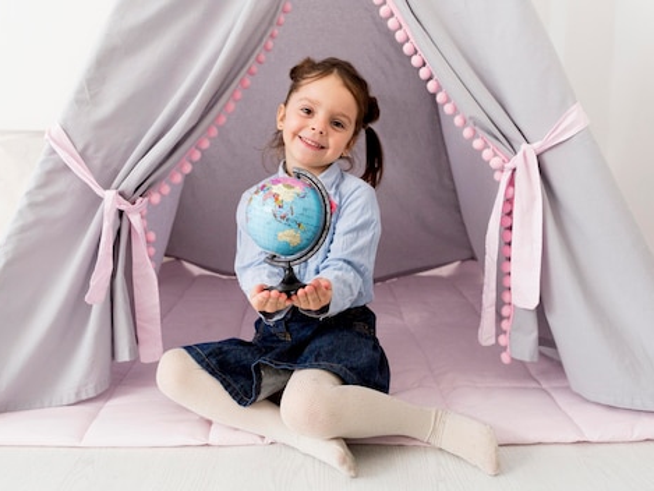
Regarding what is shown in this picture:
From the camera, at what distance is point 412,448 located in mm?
1465

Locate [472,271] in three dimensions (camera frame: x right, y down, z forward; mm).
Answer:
(536, 96, 2798)

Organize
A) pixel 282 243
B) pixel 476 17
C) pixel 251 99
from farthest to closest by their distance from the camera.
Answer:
1. pixel 251 99
2. pixel 476 17
3. pixel 282 243

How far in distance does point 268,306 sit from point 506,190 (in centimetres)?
58

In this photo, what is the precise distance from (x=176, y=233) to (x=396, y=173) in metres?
0.80

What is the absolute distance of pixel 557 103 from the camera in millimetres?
1532

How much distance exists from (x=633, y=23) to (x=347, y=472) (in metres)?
2.00

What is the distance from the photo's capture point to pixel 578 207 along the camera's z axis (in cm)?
153

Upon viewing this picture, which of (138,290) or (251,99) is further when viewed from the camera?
(251,99)

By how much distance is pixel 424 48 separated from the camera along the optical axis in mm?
1587

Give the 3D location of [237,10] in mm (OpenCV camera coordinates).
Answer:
(-190, -499, 1593)

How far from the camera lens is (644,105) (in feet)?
8.26

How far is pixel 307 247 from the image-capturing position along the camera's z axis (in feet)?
4.42

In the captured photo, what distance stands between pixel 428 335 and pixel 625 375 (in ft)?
2.03

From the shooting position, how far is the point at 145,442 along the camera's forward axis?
1.46 meters

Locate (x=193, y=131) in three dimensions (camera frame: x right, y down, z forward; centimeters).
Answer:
(-29, -25, 162)

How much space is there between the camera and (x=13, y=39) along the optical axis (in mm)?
2914

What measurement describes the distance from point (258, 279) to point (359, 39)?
121 cm

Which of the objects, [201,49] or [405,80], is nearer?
[201,49]

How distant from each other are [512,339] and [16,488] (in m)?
1.03

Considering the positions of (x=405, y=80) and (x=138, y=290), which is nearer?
(x=138, y=290)

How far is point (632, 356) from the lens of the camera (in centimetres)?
156

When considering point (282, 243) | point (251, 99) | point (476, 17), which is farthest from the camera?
point (251, 99)
